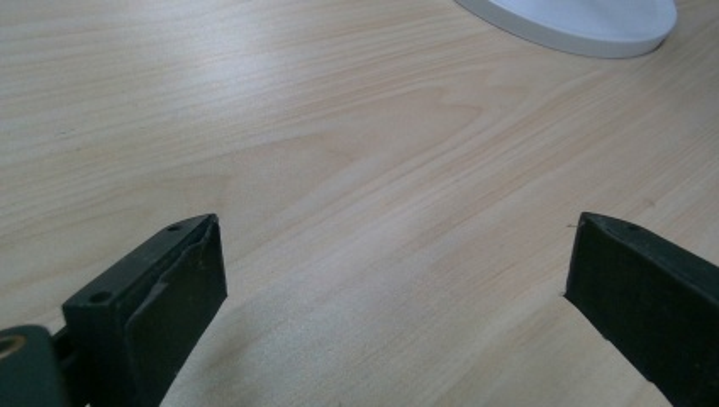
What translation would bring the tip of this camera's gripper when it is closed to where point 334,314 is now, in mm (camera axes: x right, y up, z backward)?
(-18, -31, -13)

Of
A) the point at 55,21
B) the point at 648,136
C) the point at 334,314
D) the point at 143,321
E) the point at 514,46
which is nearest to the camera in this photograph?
the point at 143,321

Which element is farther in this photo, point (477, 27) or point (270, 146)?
point (477, 27)

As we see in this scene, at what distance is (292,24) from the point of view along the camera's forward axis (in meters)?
0.211

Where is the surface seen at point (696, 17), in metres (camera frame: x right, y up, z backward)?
(0.286, 0.158, -0.312)

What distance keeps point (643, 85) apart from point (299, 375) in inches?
10.79

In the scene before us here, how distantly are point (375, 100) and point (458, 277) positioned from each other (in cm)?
9.8

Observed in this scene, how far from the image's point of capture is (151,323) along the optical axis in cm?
6.4

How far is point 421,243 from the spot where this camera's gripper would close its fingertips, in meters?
0.038

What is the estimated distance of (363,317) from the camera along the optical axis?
12.8 centimetres

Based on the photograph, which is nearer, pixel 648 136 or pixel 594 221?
pixel 594 221

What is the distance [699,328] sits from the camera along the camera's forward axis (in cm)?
5.6

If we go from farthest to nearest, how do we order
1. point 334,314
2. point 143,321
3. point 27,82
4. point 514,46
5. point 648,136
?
1. point 514,46
2. point 648,136
3. point 27,82
4. point 334,314
5. point 143,321

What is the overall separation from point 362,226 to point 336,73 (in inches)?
3.62

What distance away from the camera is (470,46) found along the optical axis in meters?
0.230

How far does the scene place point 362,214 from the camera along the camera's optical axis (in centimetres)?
15.0

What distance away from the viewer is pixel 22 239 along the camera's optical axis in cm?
12.3

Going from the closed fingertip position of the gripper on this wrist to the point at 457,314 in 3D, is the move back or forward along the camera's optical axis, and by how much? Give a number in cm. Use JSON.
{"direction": "forward", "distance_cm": 2.0}

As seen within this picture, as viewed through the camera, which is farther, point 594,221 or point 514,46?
point 514,46

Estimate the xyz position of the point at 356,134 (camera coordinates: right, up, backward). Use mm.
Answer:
(-1, 32, -173)

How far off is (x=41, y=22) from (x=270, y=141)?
0.132 m

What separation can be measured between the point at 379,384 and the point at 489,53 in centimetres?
20.3

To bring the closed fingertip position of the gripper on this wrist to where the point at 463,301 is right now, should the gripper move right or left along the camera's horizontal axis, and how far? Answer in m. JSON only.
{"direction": "right", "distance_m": 0.029}

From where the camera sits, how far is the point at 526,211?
16.5 centimetres

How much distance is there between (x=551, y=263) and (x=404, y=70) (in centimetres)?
12.6

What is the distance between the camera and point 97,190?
13.7 centimetres

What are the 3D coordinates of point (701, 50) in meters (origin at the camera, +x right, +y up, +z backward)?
(0.262, 0.118, -0.281)
